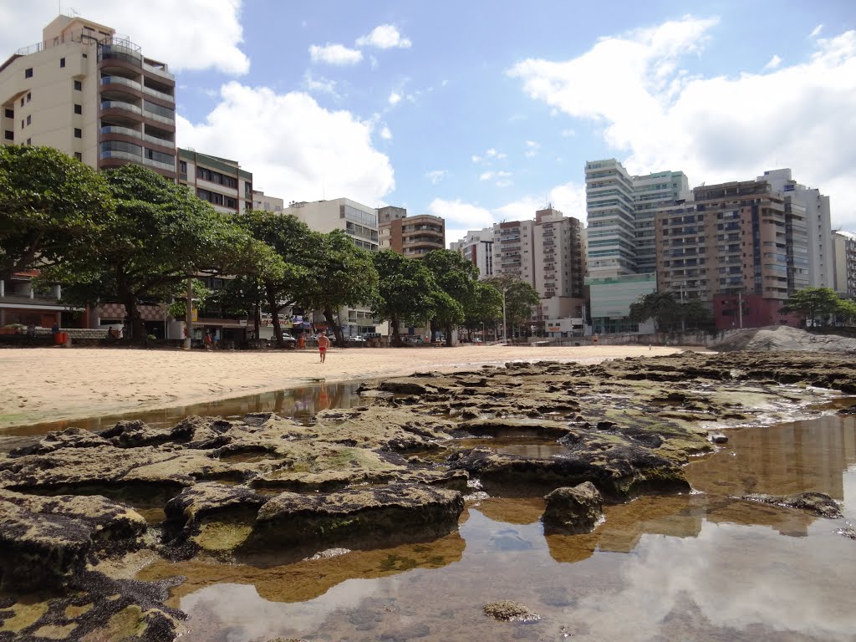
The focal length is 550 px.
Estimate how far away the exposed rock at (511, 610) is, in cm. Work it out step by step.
Edges: (483, 613), (536, 613)
Physical size ≈ 31.4 cm
Size in the image = 536 − 483 = 53 px
Distance = focal length × physical size ÷ size in the image = 550 × 31.4 ÷ 53 = 325.8 cm
